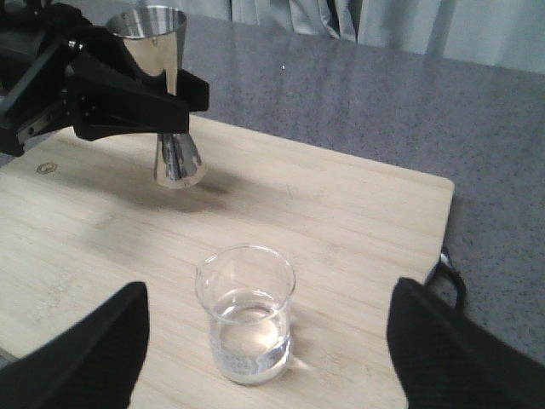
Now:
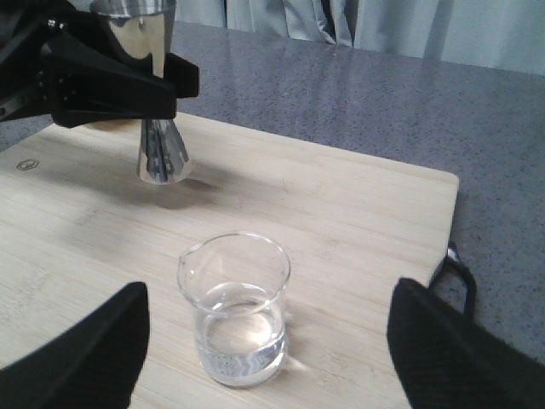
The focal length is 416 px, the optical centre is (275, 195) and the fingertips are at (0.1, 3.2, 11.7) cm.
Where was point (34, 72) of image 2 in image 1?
[58, 90]
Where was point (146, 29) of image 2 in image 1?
[159, 48]
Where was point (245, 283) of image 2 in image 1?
[254, 290]
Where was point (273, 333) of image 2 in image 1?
[280, 336]
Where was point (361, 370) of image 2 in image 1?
[358, 369]
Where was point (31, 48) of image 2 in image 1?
[57, 70]
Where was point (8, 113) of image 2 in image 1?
[36, 132]
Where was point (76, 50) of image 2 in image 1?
[96, 70]
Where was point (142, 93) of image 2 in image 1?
[158, 110]
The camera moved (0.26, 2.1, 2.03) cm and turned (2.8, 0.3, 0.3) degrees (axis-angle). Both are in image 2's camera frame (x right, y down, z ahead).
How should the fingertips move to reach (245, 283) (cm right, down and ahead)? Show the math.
Match in image 1: (254, 290)
Lens distortion: small
Corrected for the turn = (254, 290) rotated by (-2.8, -0.3, -0.3) degrees = (252, 312)
Parallax in y = 312 − 283 = 29 px
Pixels from centre = 312 − 195 = 117 px
Depth = (focal length × move down − pixels from centre × move ahead) ÷ parallax = (416 × 2.1 − 117 × 2.03) ÷ 29 = (873.6 − 237.51) ÷ 29 = 636.09 ÷ 29 = 21.9 cm
Right of the camera = (x − centre x) × depth ÷ focal length = (245 − 275) × 21.9 ÷ 416 = -1.6 cm
Down from the camera = (y − centre y) × depth ÷ focal length = (283 − 195) × 21.9 ÷ 416 = 4.6 cm
Offset = (right, down, depth) − fingertips = (-1.6, 4.6, 21.9) − (0.1, 3.2, 11.7) = (-1.7, 1.4, 10.2) cm
Would the fingertips close on that exact spot? no
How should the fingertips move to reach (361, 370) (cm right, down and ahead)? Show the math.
Match in image 1: (358, 369)
Lens distortion: small
Corrected for the turn = (358, 369) rotated by (-2.8, -0.3, -0.3) degrees = (359, 393)
Parallax in y = 393 − 370 = 23 px
Pixels from centre = 393 − 195 = 198 px
Depth = (focal length × move down − pixels from centre × move ahead) ÷ parallax = (416 × 2.1 − 198 × 2.03) ÷ 23 = (873.6 − 401.94) ÷ 23 = 471.66 ÷ 23 = 20.5 cm
Right of the camera = (x − centre x) × depth ÷ focal length = (361 − 275) × 20.5 ÷ 416 = 4.2 cm
Down from the camera = (y − centre y) × depth ÷ focal length = (370 − 195) × 20.5 ÷ 416 = 8.6 cm
Offset = (right, down, depth) − fingertips = (4.2, 8.6, 20.5) − (0.1, 3.2, 11.7) = (4.1, 5.4, 8.8) cm
Would the fingertips close on that exact spot? no
